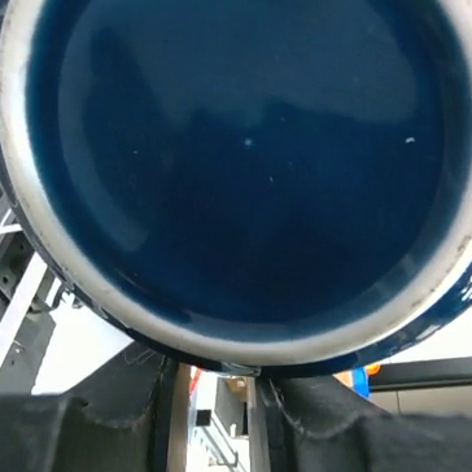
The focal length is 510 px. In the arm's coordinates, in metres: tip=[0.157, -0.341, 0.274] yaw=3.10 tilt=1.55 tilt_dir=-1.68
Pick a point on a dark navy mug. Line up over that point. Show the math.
Dark navy mug: at (272, 143)
Going straight down, the gripper lands: left of the image
Offset right in the image ≈ -0.067 m (as if seen from straight overhead; perspective puts the point's pixel right of the landing spot)
Offset up in the image ≈ -0.011 m
Image right, in the arm's axes = (cos(yaw), sin(yaw)) = (cos(3.10), sin(3.10)) = (-0.999, 0.042)
Image up, in the arm's axes = (-sin(yaw), cos(yaw)) = (-0.042, -0.999)
Move = offset right × image right + offset up × image up = -0.067 × (-0.999, 0.042) + (-0.011) × (-0.042, -0.999) = (0.067, 0.008) m
Target = tip + move = (0.157, -0.341) + (0.067, 0.008) = (0.224, -0.333) m
Distance to move = √(0.067² + 0.008²) = 0.067 m
Lined up to begin with (within 0.02 m)? 0.067 ≥ 0.02, so no
